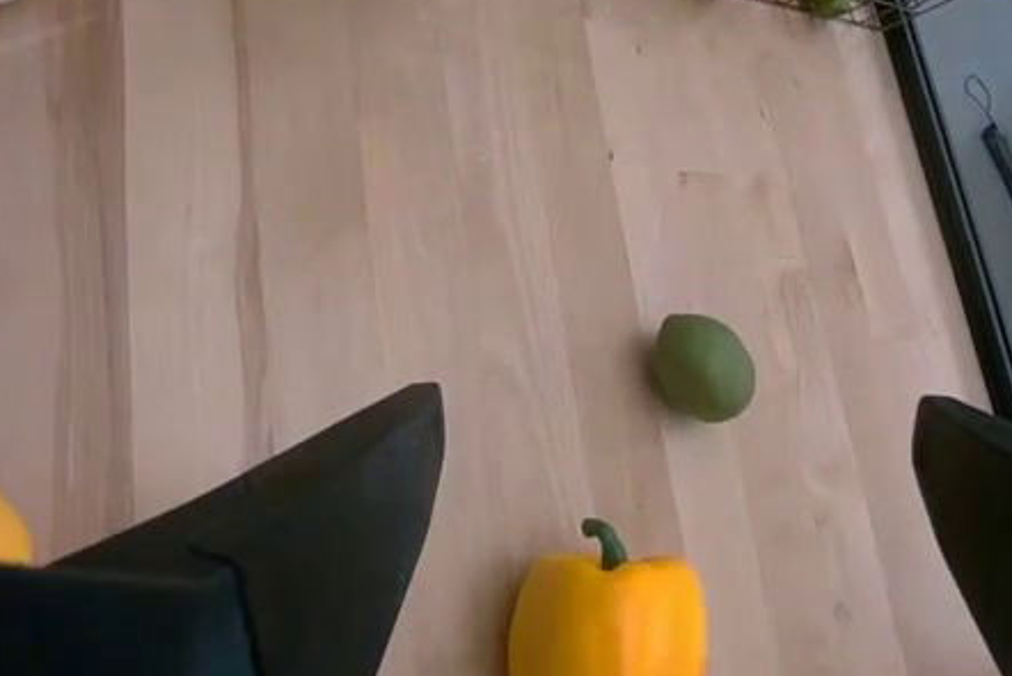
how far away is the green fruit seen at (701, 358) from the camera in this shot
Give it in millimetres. 372
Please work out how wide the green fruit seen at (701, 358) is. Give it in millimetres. 51
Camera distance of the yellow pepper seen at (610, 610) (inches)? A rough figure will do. 11
